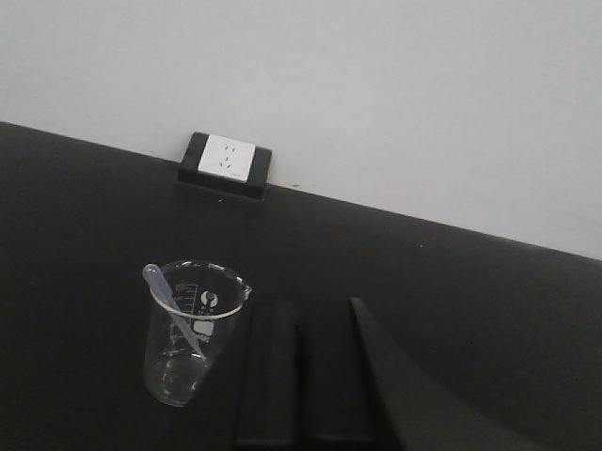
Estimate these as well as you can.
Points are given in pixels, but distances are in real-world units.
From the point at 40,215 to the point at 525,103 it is 31 in.
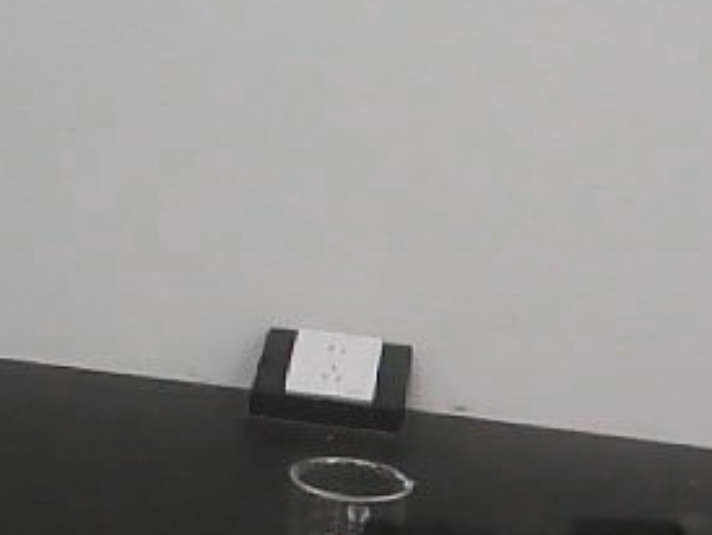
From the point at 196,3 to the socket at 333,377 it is 15 in.
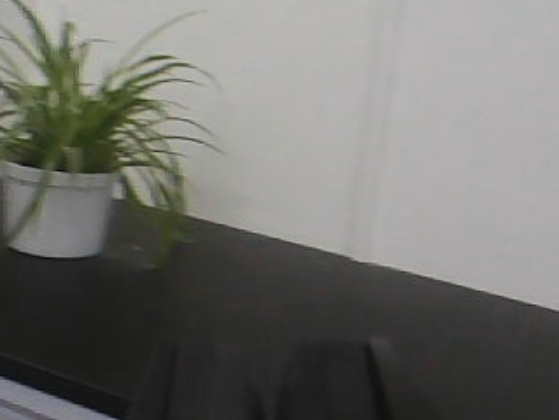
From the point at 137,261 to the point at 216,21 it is 20 in.
